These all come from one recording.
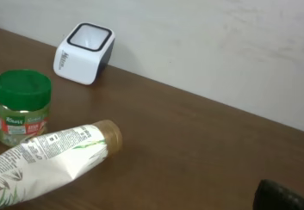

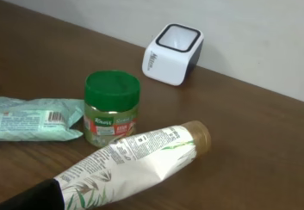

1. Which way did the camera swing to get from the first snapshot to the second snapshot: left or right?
left
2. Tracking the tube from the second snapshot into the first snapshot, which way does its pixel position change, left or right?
left
